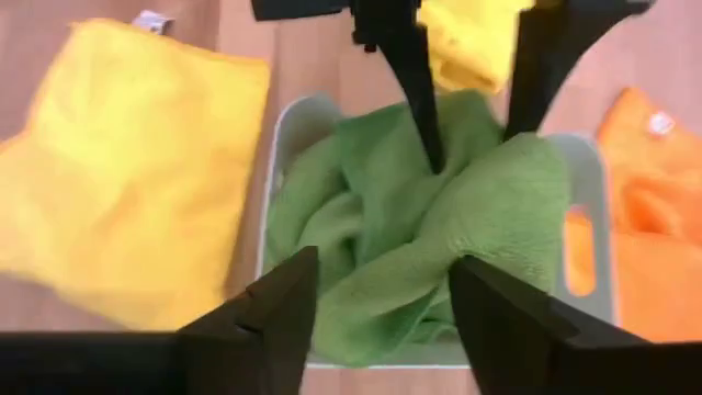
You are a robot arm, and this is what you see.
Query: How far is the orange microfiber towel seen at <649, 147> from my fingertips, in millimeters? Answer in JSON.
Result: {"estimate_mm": 319}
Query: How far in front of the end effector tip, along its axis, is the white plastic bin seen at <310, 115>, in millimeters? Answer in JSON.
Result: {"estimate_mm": 110}
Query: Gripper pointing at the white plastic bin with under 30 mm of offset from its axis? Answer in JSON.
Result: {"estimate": false}
